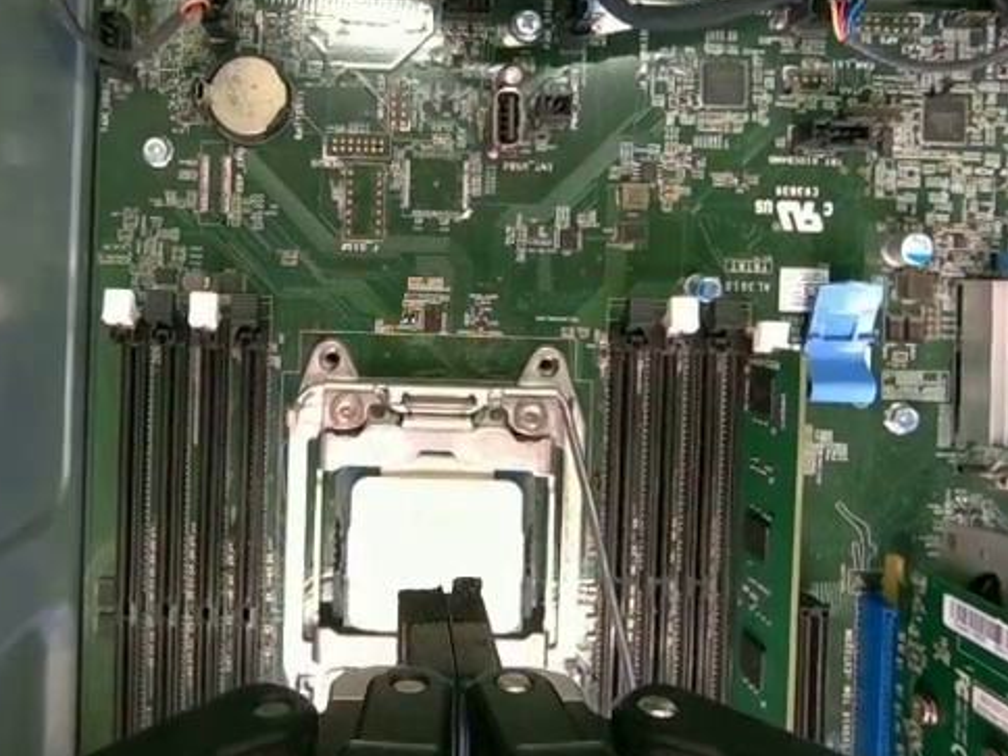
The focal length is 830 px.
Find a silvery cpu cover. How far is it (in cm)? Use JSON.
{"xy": [432, 413], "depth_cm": 20.8}
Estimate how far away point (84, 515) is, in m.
0.21
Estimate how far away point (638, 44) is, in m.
0.21
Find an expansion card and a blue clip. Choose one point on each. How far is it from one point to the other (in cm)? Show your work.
Expansion card: pixel (984, 654), depth: about 17.2 cm
Blue clip: pixel (842, 342), depth: about 20.9 cm
Offset across the image: about 6.4 cm
Depth offset = 20.9 - 17.2 = 3.7 cm
Total distance = sqrt(offset across the image^2 + depth offset^2) = sqrt(6.4^2 + 3.7^2) = 7.4 cm
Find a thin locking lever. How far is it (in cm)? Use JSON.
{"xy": [598, 550], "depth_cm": 21.0}
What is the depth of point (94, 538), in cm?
21.2
